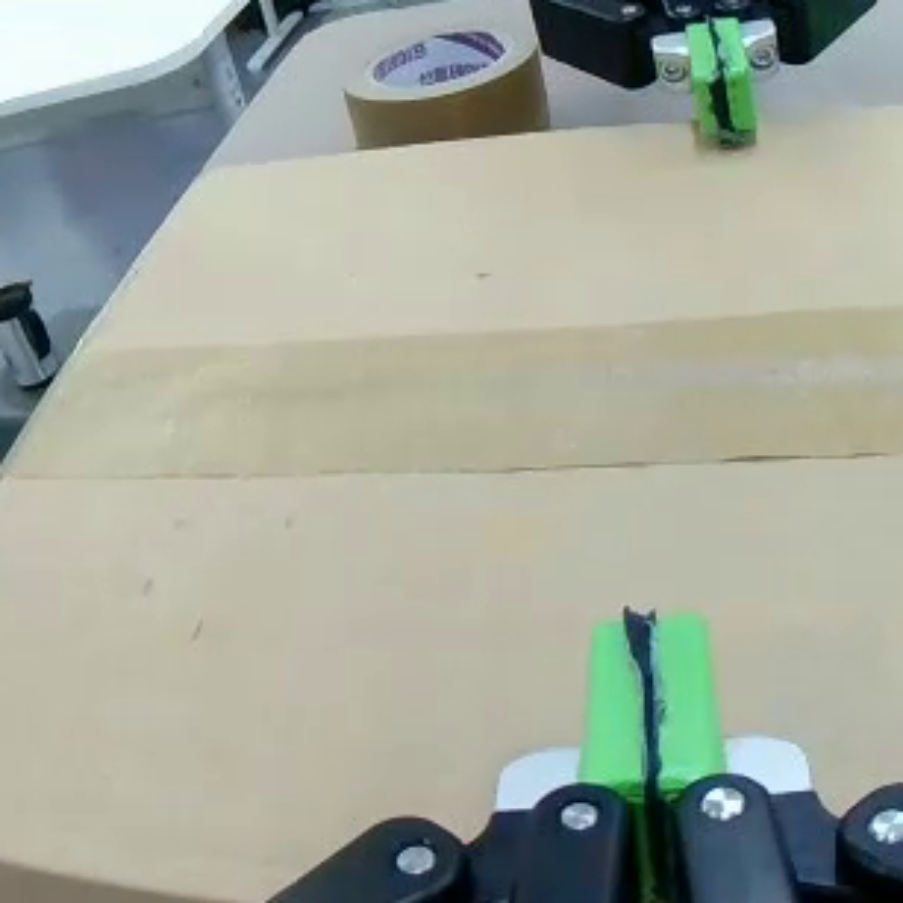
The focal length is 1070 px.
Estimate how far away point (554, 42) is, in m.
0.355
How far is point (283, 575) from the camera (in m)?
0.188
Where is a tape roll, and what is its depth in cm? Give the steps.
Position in the image: (451, 86)
Endpoints: (345, 98), (541, 76)
Size in the image = sqrt((541 - 345)**2 + (98 - 76)**2) = 197 px
True size ~ 10.4 cm
Depth = focal length * true size / size in the image = 1070 * 10.4 / 197 = 56.5 cm
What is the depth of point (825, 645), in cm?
16.0
